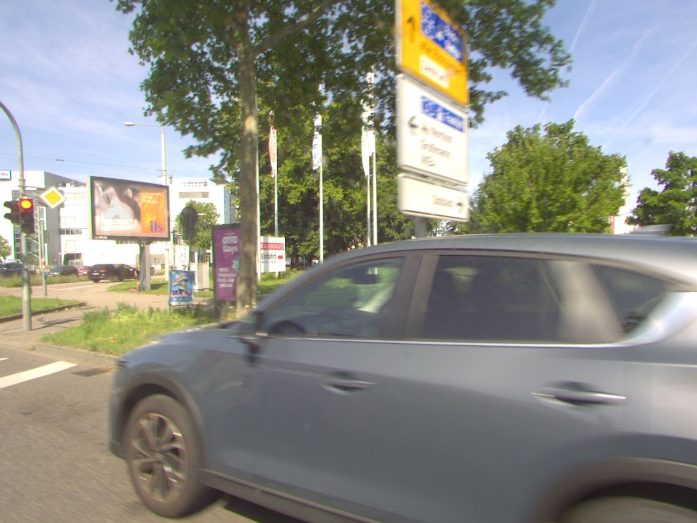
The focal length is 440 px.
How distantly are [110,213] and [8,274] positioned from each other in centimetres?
2063

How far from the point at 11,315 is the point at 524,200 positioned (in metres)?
14.6

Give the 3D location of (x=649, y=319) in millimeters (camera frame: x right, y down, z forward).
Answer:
(1225, 227, 1707)

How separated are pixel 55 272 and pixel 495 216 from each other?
44645 mm

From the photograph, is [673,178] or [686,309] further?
[673,178]

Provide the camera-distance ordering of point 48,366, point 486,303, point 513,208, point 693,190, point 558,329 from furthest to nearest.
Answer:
point 693,190 → point 513,208 → point 48,366 → point 558,329 → point 486,303

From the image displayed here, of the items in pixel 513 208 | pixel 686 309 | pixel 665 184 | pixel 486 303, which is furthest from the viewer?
pixel 665 184

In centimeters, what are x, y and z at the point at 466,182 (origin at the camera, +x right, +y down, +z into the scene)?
(192, -122, 697)

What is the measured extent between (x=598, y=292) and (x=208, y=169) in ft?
26.4

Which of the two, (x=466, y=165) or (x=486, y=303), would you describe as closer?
(x=486, y=303)

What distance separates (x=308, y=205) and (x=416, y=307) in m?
48.6

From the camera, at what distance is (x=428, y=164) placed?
6011 millimetres

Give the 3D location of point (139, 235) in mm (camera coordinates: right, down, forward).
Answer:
(-10441, -1232, 22422)

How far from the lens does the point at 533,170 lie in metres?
12.8

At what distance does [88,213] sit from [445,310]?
74.5 ft

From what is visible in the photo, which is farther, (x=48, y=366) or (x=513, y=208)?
(x=513, y=208)

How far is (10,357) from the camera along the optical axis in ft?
26.7

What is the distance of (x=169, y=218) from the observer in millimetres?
23584

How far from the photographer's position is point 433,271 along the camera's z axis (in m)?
2.07

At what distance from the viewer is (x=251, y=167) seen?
26.5 feet

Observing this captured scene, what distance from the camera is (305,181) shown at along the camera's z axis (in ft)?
149

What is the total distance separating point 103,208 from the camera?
21199mm

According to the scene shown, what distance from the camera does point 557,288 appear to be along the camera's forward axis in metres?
1.67
